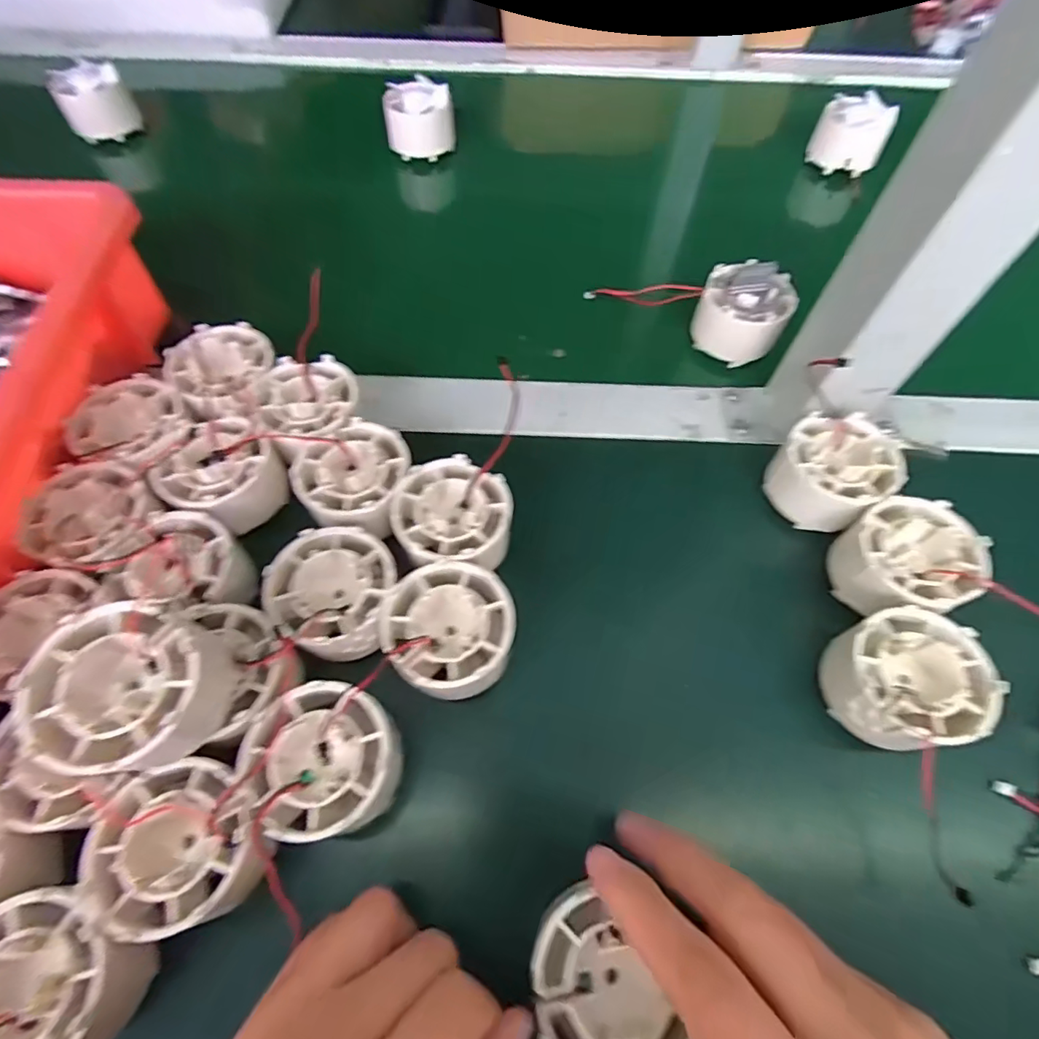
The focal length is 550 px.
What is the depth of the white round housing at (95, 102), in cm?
43.3
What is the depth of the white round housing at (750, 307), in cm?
33.9
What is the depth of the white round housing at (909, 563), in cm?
25.2
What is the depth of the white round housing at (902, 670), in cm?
22.7
